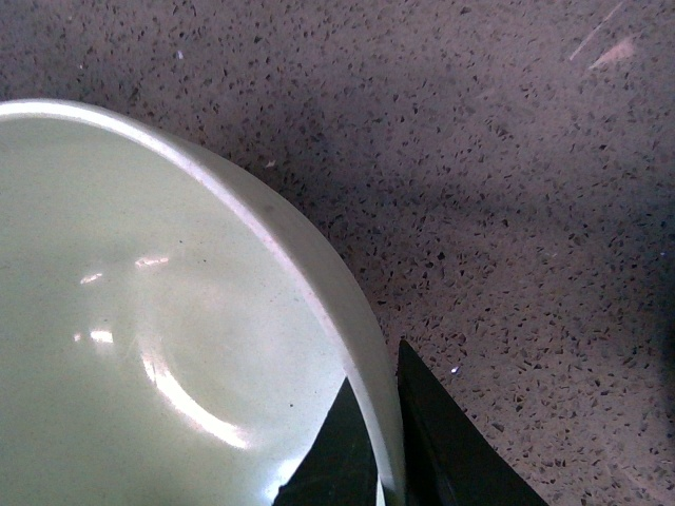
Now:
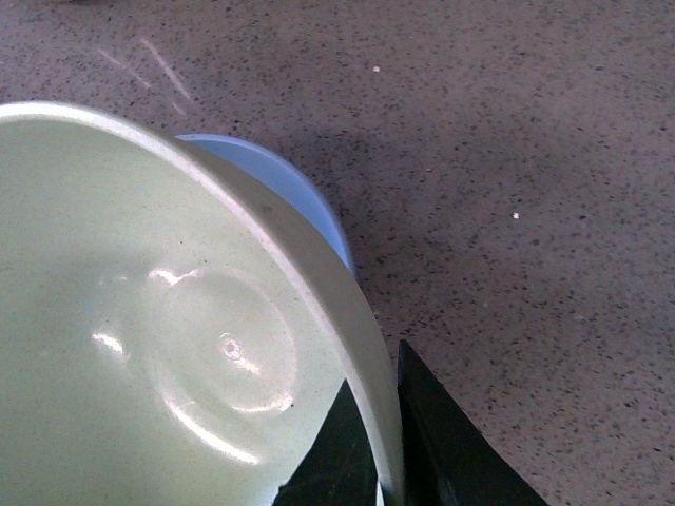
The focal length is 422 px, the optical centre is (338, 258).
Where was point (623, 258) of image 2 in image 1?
[309, 78]
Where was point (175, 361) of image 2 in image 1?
moved
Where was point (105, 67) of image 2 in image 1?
out of view
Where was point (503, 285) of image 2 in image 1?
hidden
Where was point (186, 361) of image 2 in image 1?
moved
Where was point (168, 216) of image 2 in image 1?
moved
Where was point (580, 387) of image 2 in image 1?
hidden
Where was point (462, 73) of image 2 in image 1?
out of view
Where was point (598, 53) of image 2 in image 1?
out of view
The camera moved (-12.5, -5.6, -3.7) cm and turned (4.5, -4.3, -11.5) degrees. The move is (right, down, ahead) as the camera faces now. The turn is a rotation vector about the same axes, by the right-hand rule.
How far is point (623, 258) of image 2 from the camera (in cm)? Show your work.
Same point in image 1: (309, 78)
Lens distortion: small
Without the rotation = (309, 78) rotated by (-4.5, 4.3, 11.5) degrees = (373, 117)
Disparity in x = 373 - 623 = -250 px
Pixels from centre = 373 - 338 = 35 px
Depth = (focal length × move right - pixels from centre × move ahead) / disparity = (422 × (-12.5) - 35 × (-3.7)) / (-250) = (-5275 - (-129.5)) / (-250) = -5145.5 / (-250) = 20.6 cm
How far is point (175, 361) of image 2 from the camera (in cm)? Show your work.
Same point in image 1: it moved, so can't triangulate
Estimated depth ≈ 14.3 cm
